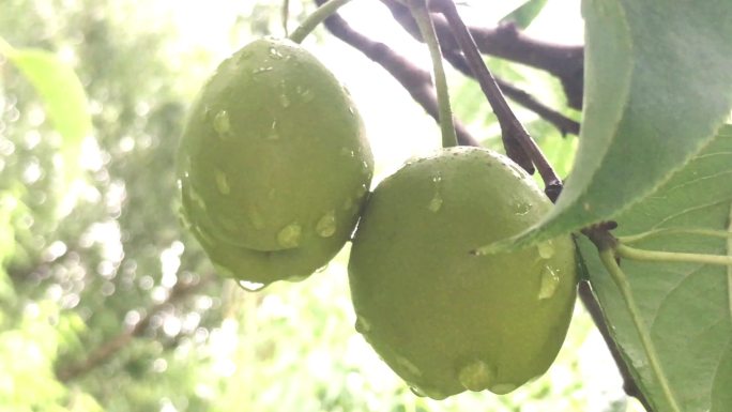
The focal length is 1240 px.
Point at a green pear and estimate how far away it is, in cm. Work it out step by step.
Position in the image: (457, 286)
Edges: (427, 157), (491, 391)
Size in the image = √((491 - 427)² + (391 - 157)²) = 243 px
Physical size ≈ 5.9 cm
Distance = focal length · physical size / size in the image = 1240 · 5.9 / 243 = 30.1 cm
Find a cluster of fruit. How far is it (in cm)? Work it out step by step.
Position in the image: (400, 241)
Edges: (195, 106), (558, 347)
Size in the image = √((558 - 195)² + (347 - 106)²) = 436 px
Physical size ≈ 11.0 cm
Distance = focal length · physical size / size in the image = 1240 · 11.0 / 436 = 31.3 cm
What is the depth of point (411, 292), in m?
0.30
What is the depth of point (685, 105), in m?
0.26
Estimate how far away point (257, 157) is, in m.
0.31
